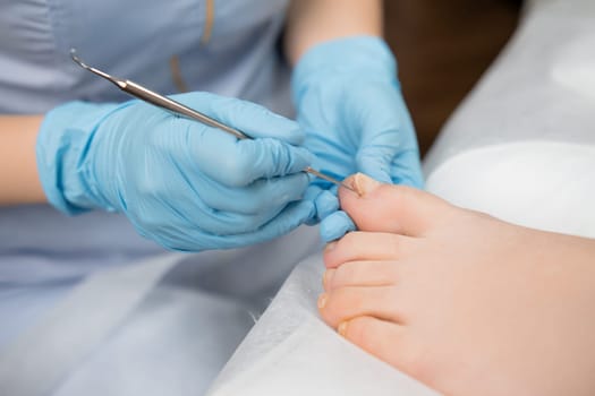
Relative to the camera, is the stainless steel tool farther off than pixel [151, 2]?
no
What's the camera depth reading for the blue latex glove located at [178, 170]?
roughly 48.4 cm
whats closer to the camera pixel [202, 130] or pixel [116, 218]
pixel [202, 130]
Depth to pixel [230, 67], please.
roughly 63.3 cm
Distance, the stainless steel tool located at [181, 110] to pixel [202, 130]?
roughly 1.9 cm
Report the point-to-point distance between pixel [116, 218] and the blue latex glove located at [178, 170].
roughly 13.6 cm
